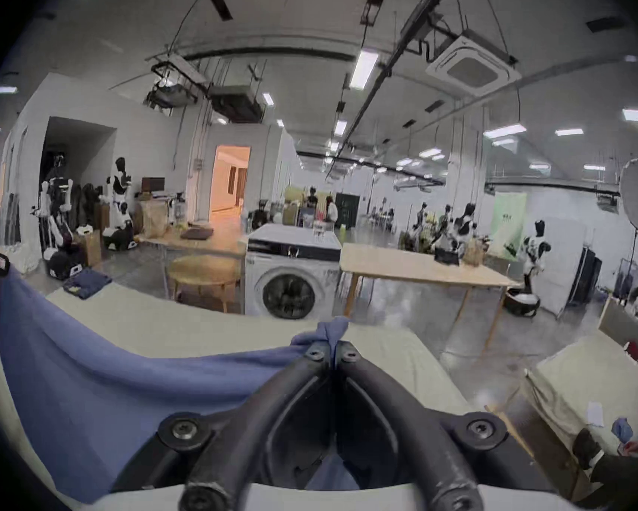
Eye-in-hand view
* **camera depth of the point at (x=369, y=266):** 1.4 m.
* **the point at (x=420, y=232) z-depth:** 5.8 m.
* **viewer distance to the point at (x=478, y=260):** 1.8 m.
* **estimated 3D distance, the point at (x=357, y=260) to the point at (x=478, y=260):** 1.4 m.
